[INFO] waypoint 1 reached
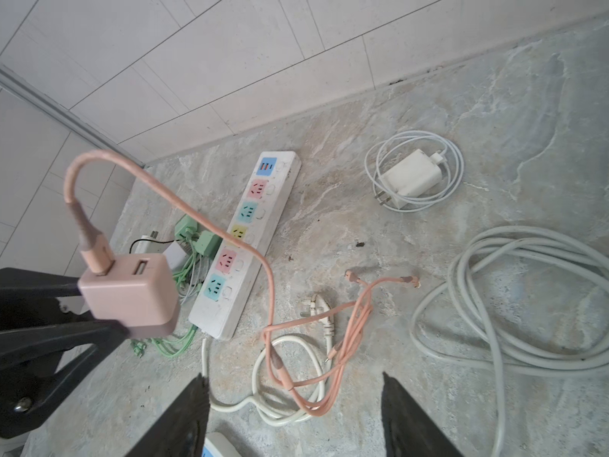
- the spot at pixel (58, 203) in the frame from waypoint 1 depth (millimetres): 644
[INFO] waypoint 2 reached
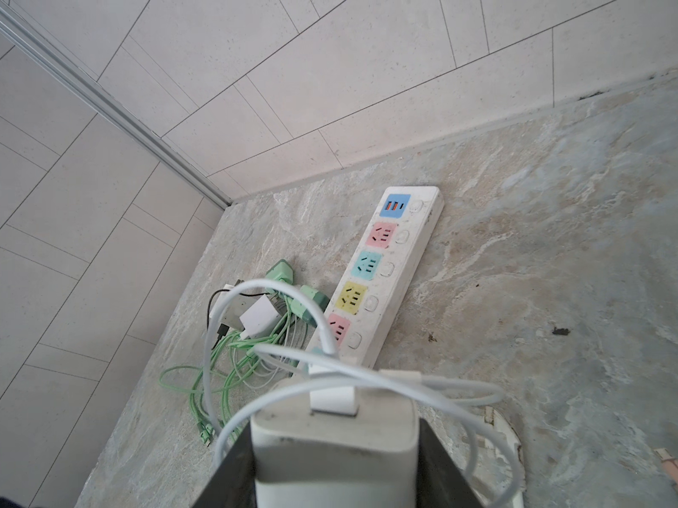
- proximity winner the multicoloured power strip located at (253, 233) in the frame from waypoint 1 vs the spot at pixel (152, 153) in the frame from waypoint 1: multicoloured power strip located at (253, 233) in the frame from waypoint 1
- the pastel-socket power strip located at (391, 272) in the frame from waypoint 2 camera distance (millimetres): 322
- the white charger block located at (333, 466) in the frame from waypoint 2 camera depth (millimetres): 68
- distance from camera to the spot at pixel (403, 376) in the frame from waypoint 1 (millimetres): 263
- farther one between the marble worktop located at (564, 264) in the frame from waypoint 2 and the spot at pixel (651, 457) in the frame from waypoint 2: marble worktop located at (564, 264) in the frame from waypoint 2
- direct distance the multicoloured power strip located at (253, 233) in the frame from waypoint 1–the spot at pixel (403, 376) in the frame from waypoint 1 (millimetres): 268
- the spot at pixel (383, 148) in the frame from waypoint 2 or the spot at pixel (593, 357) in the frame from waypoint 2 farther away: spot at pixel (383, 148) in the frame from waypoint 2
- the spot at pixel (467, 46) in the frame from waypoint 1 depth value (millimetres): 405
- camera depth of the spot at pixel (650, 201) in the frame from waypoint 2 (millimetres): 247
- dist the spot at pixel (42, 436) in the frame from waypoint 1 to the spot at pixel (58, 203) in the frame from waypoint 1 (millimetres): 505
